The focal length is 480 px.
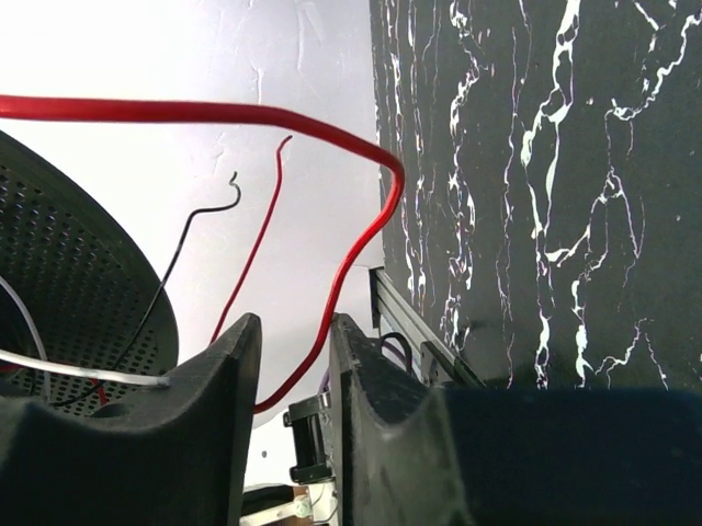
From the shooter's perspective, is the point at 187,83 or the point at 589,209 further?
the point at 187,83

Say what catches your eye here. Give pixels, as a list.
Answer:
- red cable (181, 110)

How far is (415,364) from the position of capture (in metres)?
0.559

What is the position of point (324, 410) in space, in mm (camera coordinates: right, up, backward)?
(-23, -121, -388)

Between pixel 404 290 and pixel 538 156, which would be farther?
pixel 404 290

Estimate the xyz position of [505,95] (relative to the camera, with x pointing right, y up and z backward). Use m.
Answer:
(0.094, 0.102, -0.299)

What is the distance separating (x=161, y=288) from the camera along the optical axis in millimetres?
156

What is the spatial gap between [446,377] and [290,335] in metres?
0.323

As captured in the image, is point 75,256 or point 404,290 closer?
point 75,256

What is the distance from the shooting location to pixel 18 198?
0.129 m

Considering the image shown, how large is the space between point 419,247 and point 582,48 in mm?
289

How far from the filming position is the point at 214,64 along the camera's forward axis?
1.939ft

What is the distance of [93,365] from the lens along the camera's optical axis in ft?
0.573

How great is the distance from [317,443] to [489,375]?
0.482 feet

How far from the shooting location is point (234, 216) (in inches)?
25.58

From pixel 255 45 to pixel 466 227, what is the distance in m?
0.389

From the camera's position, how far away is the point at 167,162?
24.12 inches

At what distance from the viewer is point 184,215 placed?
636 millimetres
